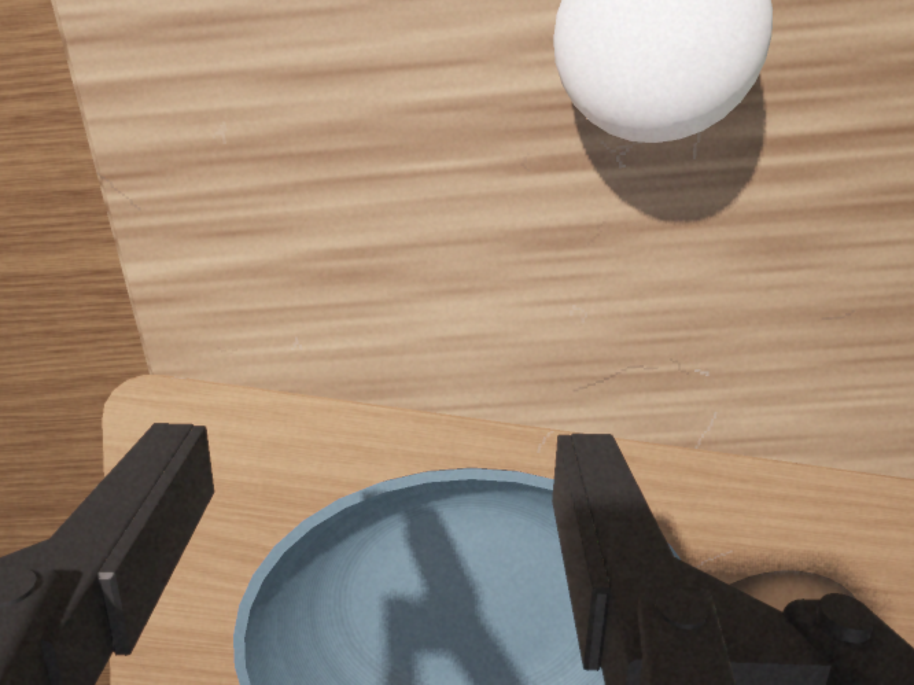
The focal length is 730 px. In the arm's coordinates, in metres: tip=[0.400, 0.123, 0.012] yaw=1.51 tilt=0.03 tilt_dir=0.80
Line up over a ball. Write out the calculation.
Ball: at (662, 36)
Going straight down, the gripper lands at: (409, 267)
Gap right in the image ≈ 0.045 m
Gap up in the image ≈ 0.055 m
Image right, in the arm's axes = (cos(yaw), sin(yaw)) = (cos(1.51), sin(1.51)) = (0.061, 0.998)
Image up, in the arm's axes = (-sin(yaw), cos(yaw)) = (-0.998, 0.061)
Move = gap right × image right + gap up × image up = 0.045 × (0.061, 0.998) + 0.055 × (-0.998, 0.061) = (-0.052, 0.048) m
New position = tip + move = (0.400, 0.123) + (-0.052, 0.048) = (0.348, 0.171) m
Length of the move = √((-0.052)² + 0.048²) = 0.071 m
Lined up before moving (within 0.02 m)? 0.071 ≥ 0.02, so no
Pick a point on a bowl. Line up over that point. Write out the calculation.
Bowl: at (417, 589)
Going straight down, the gripper lands at: (409, 267)
Gap right in the image ≈ 0.002 m
Gap up in the image ≈ -0.099 m
Image right, in the arm's axes = (cos(yaw), sin(yaw)) = (cos(1.51), sin(1.51)) = (0.061, 0.998)
Image up, in the arm's axes = (-sin(yaw), cos(yaw)) = (-0.998, 0.061)
Move = gap right × image right + gap up × image up = 0.002 × (0.061, 0.998) + (-0.099) × (-0.998, 0.061) = (0.099, -0.004) m
New position = tip + move = (0.400, 0.123) + (0.099, -0.004) = (0.499, 0.119) m
Length of the move = √(0.099² + (-0.004)²) = 0.099 m
Lined up before moving (within 0.02 m)? 0.099 ≥ 0.02, so no
